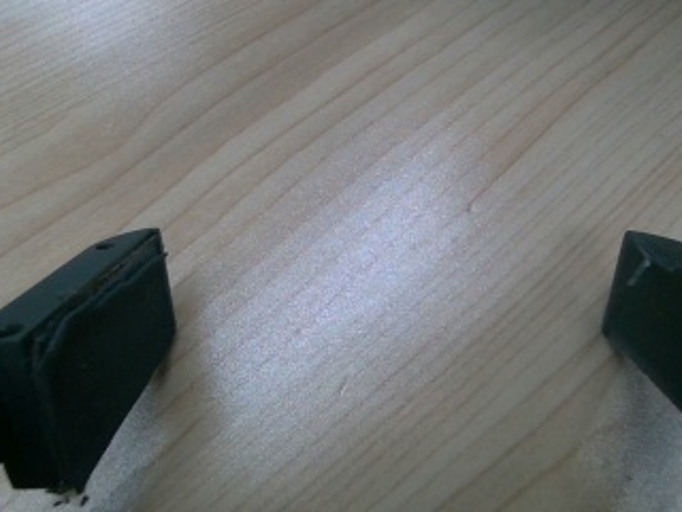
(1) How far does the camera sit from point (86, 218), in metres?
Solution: Approximately 0.110 metres.
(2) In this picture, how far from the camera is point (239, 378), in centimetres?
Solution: The depth is 9.5 centimetres.
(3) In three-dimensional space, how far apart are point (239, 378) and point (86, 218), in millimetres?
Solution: Close to 53 millimetres.
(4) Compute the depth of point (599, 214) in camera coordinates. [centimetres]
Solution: Around 10.8 centimetres.
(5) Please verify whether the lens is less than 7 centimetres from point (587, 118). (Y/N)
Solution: N
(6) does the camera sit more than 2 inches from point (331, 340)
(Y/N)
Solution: Y
